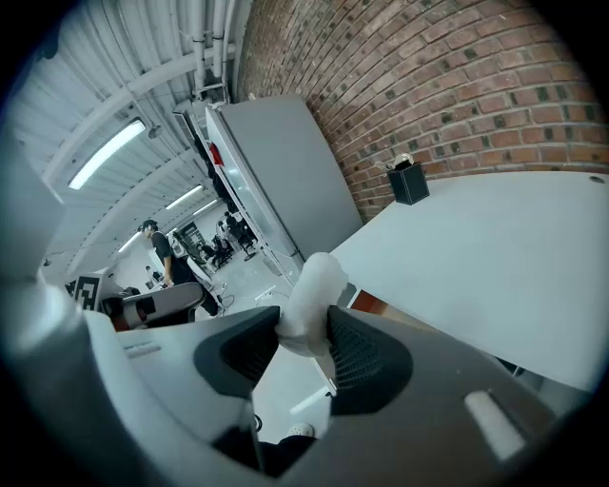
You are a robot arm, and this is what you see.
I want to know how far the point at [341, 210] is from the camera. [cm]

Maybe 84.0 cm.

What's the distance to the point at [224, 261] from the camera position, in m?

The depth is 4.466 m.

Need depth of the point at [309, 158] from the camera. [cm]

Roughly 72.7 cm.

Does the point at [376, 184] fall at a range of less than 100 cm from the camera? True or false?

true

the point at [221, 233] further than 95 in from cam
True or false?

true

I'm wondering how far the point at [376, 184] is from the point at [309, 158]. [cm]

Around 40.5 cm.

